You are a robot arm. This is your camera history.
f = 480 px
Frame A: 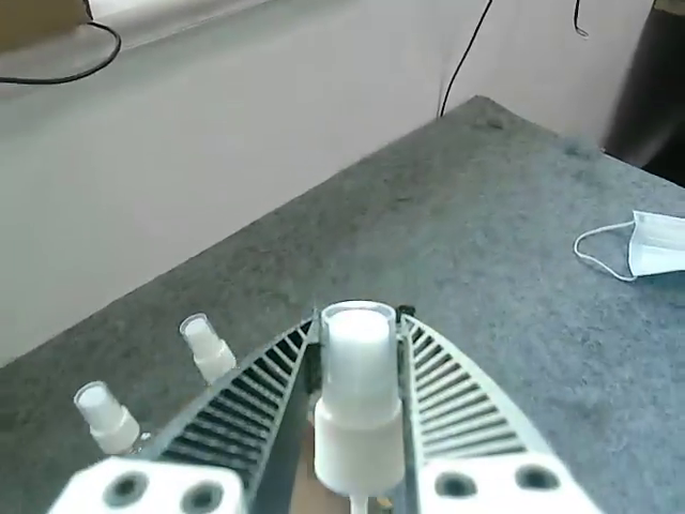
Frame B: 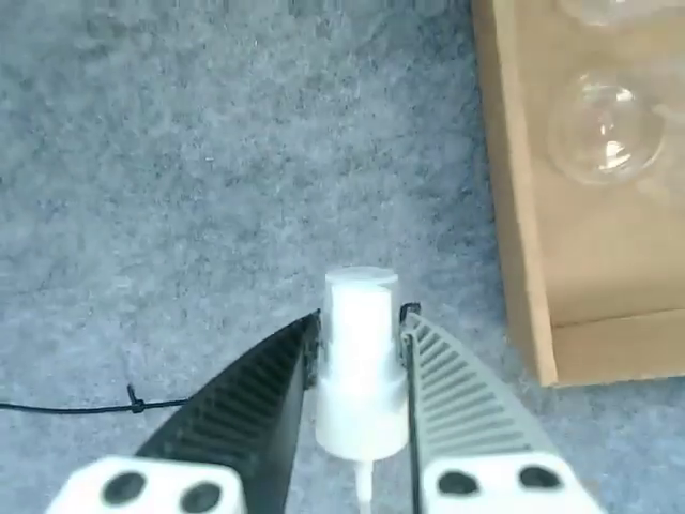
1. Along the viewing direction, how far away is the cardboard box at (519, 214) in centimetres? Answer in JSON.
{"value_cm": 13.5}
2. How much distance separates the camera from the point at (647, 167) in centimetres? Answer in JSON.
{"value_cm": 16.6}
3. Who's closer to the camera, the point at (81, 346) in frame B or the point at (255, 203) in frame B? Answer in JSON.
{"value": "point at (255, 203) in frame B"}
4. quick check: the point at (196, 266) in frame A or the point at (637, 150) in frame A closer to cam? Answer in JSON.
{"value": "point at (196, 266) in frame A"}
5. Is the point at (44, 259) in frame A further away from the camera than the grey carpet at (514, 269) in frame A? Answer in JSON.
{"value": false}
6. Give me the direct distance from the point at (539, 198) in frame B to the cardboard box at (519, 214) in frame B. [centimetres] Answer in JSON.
{"value_cm": 4.5}
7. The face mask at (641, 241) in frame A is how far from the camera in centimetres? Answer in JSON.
{"value_cm": 50.2}
